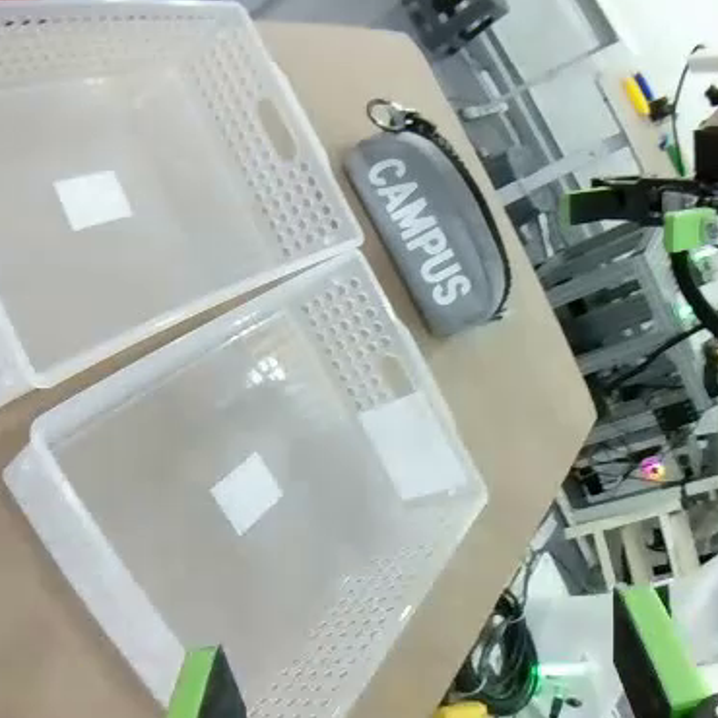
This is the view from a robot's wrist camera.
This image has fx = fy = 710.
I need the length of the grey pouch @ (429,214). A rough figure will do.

23 centimetres

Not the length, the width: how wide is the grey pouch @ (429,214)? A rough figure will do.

10 centimetres

